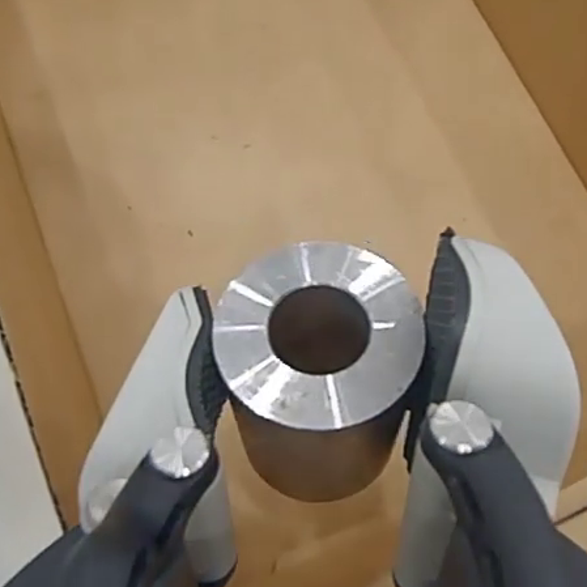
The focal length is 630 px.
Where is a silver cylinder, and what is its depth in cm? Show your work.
Pixel: (326, 314)
Opposite edges: (231, 398), (424, 336)
Size in pixels = √((424 - 231)² + (398 - 336)²) = 203 px
Real size ≈ 3.5 cm
Distance = focal length · real size / size in pixels = 630 · 3.5 / 203 = 10.9 cm
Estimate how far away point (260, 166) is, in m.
0.237
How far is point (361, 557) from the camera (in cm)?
19.6
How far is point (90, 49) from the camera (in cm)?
24.6
